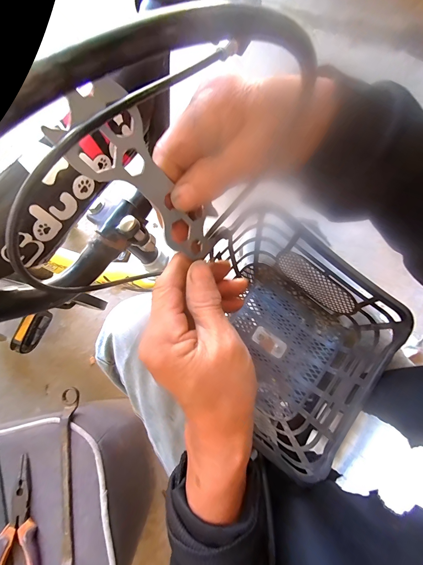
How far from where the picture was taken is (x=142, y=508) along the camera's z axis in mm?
453

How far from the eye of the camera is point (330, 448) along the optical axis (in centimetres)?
24.1

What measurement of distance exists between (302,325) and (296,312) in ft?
0.07

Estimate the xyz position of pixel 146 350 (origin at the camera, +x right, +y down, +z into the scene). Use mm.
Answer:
(-39, 41, 156)

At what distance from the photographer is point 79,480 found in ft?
1.28

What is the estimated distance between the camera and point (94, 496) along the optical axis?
389 mm

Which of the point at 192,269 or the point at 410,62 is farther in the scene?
the point at 410,62

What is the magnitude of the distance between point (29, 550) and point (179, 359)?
17.50 inches

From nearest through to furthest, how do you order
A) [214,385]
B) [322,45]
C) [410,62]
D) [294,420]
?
[214,385] < [294,420] < [410,62] < [322,45]

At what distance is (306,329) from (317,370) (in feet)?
0.18

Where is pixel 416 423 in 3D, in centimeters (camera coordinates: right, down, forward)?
(17.0, 11.7, 21.6)

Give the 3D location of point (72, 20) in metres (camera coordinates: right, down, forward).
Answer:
(-0.914, -1.716, 1.704)

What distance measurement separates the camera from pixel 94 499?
38.8cm

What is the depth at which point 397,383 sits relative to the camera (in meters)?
0.25

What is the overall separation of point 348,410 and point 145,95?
0.30 meters

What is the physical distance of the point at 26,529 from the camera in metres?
0.36

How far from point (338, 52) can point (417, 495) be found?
5.709 ft

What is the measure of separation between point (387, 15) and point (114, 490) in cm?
218.0

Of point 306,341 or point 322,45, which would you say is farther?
point 322,45

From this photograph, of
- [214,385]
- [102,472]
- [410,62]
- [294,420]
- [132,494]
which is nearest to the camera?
[214,385]

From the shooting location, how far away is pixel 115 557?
368mm

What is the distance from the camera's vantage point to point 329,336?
1.159 ft

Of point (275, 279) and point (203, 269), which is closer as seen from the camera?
point (203, 269)
